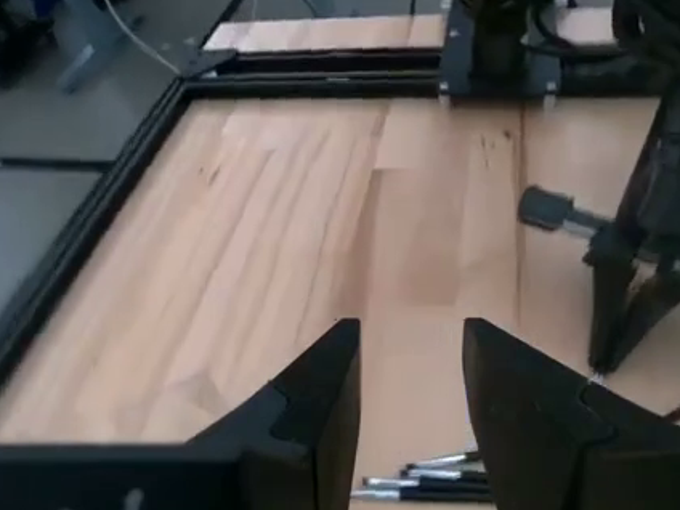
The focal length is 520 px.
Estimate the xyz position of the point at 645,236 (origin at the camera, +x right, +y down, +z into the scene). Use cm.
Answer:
(19.3, -1.2, 31.7)

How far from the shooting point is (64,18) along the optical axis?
119.88 inches

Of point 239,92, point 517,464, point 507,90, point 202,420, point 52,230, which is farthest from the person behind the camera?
point 52,230

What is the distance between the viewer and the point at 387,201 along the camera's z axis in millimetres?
478

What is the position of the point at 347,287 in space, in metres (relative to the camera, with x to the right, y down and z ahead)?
(0.006, 0.027, 0.424)

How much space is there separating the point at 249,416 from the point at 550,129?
0.508 metres

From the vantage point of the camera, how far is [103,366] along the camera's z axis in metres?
0.420

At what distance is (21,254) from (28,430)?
1.703 meters

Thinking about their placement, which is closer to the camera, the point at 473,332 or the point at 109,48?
the point at 473,332

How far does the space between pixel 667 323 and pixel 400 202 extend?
23.5cm

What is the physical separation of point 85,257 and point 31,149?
6.958 feet

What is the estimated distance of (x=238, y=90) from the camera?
626mm

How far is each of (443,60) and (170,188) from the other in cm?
32.0

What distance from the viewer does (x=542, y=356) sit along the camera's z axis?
8.2 cm

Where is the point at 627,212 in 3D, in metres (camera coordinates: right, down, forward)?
(0.181, -0.027, 0.317)

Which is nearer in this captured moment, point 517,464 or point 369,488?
point 517,464

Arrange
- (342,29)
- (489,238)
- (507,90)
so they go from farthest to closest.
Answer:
1. (342,29)
2. (507,90)
3. (489,238)

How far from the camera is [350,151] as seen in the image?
0.533 meters

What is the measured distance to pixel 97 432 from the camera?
0.383 metres

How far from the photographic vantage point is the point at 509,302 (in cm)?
38.8

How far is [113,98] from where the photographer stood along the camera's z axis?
7.955ft

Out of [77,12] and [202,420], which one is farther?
[77,12]

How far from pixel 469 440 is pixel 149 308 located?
0.281m
